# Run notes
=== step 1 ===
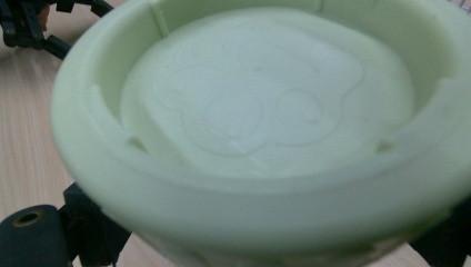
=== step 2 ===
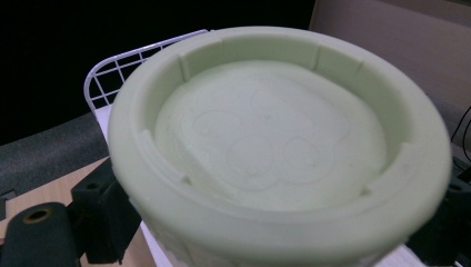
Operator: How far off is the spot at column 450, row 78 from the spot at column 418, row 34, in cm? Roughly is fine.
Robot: 24cm
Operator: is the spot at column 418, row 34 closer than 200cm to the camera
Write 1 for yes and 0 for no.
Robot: 1
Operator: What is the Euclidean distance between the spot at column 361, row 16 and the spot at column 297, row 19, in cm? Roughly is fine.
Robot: 34cm
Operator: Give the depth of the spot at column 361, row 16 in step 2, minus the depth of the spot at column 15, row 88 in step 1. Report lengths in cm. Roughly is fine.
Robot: 96cm
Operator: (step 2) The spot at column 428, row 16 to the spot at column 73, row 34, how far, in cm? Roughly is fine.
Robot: 152cm
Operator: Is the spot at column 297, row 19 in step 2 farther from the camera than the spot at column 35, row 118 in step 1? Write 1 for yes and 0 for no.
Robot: 1
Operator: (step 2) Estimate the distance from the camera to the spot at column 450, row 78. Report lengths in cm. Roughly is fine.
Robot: 108cm
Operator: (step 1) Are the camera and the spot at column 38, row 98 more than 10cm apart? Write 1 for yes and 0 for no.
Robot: 1
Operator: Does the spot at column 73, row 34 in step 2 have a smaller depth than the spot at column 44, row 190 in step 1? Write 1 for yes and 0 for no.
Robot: 0
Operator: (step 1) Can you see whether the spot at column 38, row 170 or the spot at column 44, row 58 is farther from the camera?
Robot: The spot at column 44, row 58
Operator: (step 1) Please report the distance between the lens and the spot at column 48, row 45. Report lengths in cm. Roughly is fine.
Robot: 27cm
